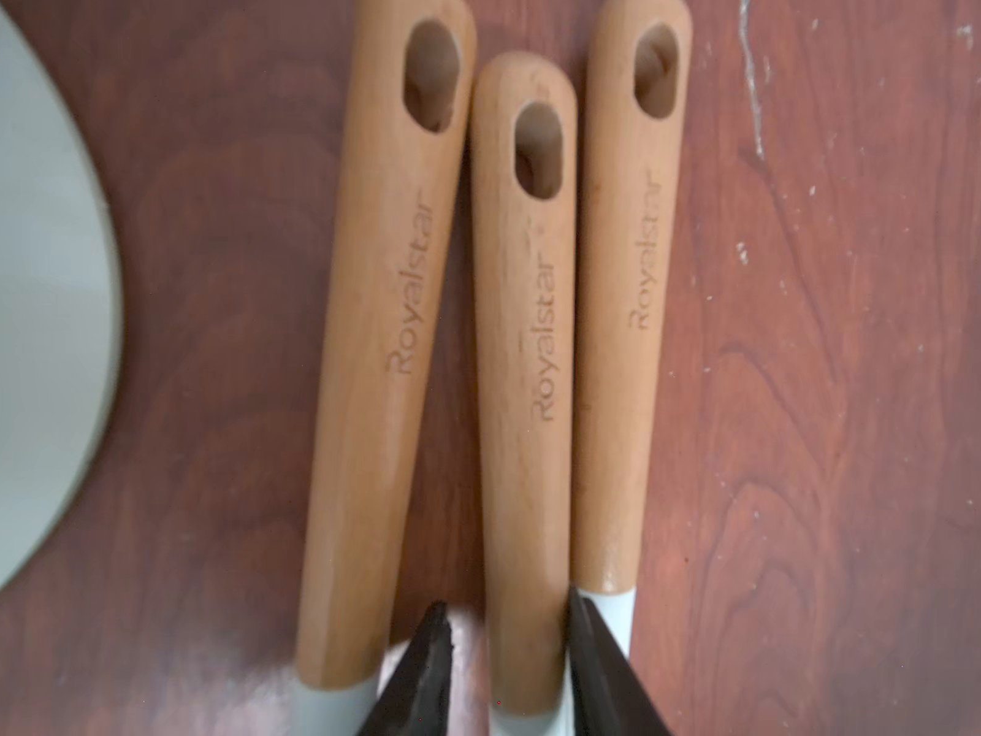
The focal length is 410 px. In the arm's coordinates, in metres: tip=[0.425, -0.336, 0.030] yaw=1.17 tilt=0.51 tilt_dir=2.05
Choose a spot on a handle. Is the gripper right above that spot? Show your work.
Handle: at (524, 98)
Spot straight below the gripper: (513, 613)
Error right in the image ≈ -0.003 m
Error up in the image ≈ 0.099 m
Image right, in the arm's axes = (cos(yaw), sin(yaw)) = (cos(1.17), sin(1.17)) = (0.390, 0.921)
Image up, in the arm's axes = (-sin(yaw), cos(yaw)) = (-0.921, 0.390)
Move = error right × image right + error up × image up = -0.003 × (0.390, 0.921) + 0.099 × (-0.921, 0.390) = (-0.092, 0.036) m
Target = tip + move = (0.425, -0.336) + (-0.092, 0.036) = (0.333, -0.300) m
Length of the move = √((-0.092)² + 0.036²) = 0.099 m
Lined up (within 0.02 m)? 0.099 ≥ 0.02, so no
